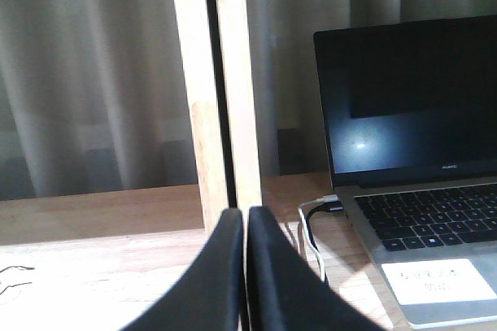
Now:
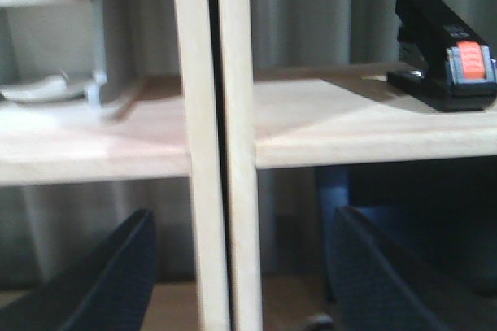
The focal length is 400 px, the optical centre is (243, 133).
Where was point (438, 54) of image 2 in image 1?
out of view
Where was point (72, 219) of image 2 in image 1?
[66, 136]
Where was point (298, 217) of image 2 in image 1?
[302, 124]
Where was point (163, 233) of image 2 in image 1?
[161, 146]
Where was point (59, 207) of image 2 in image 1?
[51, 123]
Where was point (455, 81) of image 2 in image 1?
out of view
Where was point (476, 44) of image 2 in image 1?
out of view
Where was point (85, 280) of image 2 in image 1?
on the gripper
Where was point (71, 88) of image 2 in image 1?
out of view
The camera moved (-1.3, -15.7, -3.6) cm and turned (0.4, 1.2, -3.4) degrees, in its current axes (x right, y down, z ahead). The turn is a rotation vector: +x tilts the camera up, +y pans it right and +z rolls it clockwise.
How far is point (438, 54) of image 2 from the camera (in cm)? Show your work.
In image 1: out of view, so can't triangulate
Estimated depth ≈ 32.4 cm
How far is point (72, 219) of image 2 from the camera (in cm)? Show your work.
In image 1: (66, 136)
Lens distortion: small
Corrected for the turn = (66, 136) rotated by (-0.4, -1.2, 3.4) degrees = (56, 128)
Shift in y = 128 - 219 = -91 px
Pixels from centre = 128 - 133 = -5 px
Depth = (focal length · move down - pixels from centre · move ahead) / shift = (400 · (-15.7) - (-5) · (-3.6)) / (-91) = (-6280 - 18) / (-91) = -6298 / (-91) = 69.2 cm
